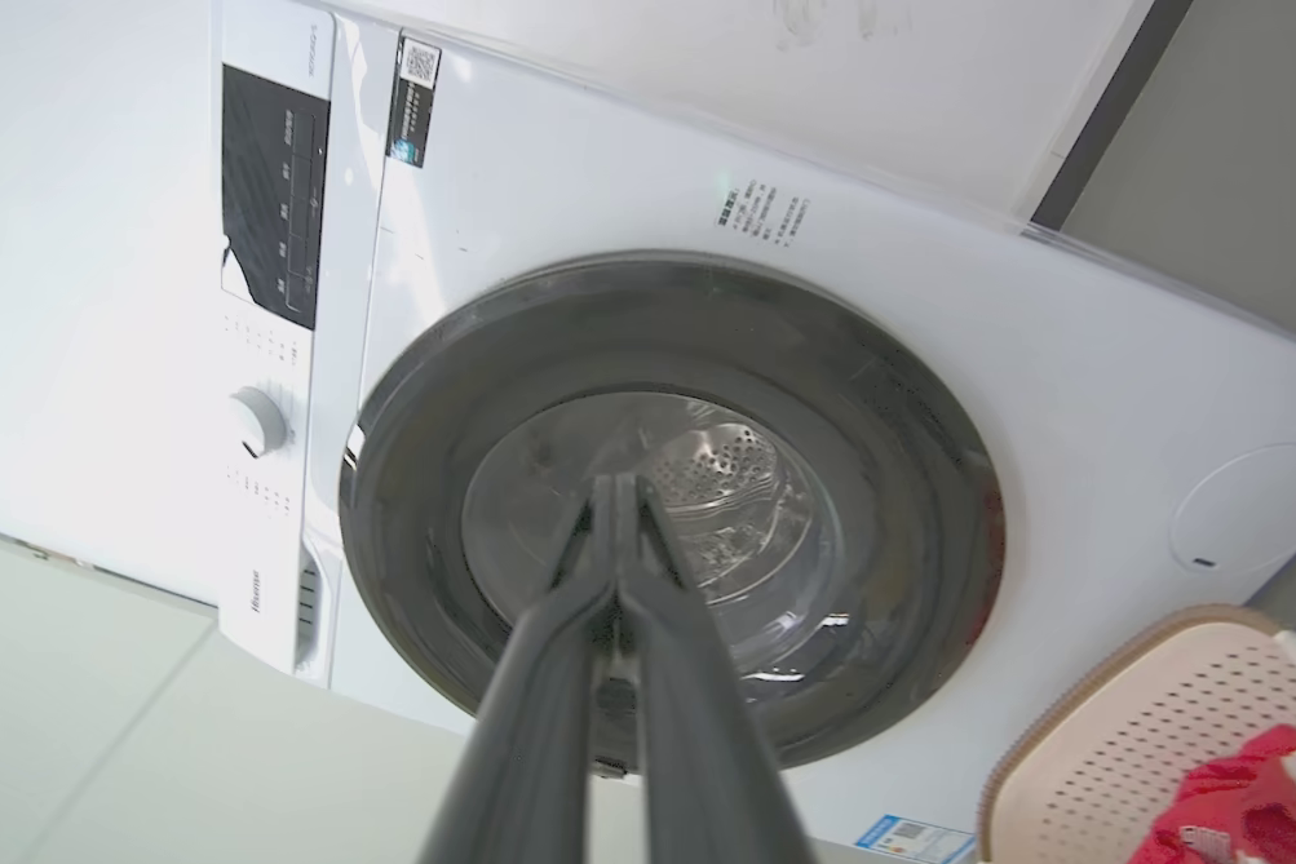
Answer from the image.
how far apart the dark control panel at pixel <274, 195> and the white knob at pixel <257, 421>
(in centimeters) 17.2 centimeters
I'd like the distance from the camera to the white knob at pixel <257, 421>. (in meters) 0.496 meters
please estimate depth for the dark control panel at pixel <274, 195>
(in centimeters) 42.0 centimeters
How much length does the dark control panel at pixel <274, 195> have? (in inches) 5.9 inches
